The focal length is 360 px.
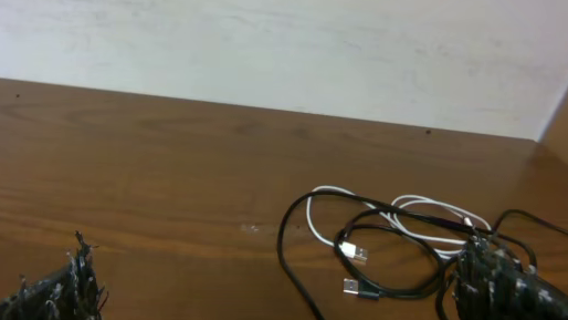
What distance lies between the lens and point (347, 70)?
0.603m

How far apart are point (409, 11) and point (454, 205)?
1.009 feet

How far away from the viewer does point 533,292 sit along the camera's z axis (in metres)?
0.069

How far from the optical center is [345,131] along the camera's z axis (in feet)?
1.943

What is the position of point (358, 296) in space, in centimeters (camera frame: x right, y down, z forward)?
(6.3, 11.5, 30.5)

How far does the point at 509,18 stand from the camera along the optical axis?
581mm

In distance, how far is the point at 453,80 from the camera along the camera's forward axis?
62.7 centimetres

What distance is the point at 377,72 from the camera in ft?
1.996

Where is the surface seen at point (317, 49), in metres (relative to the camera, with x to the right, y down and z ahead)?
(0.054, -0.178, 0.580)

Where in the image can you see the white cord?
(421, 197)

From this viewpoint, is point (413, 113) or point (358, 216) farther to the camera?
point (413, 113)

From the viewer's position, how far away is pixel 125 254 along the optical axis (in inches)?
11.96

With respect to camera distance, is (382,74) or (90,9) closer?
(90,9)

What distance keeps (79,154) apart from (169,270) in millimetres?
219

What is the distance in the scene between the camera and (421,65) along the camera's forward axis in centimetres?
60.9

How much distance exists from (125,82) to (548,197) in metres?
0.656

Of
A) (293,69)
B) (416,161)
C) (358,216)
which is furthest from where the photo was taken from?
(293,69)

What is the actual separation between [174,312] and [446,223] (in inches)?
12.10
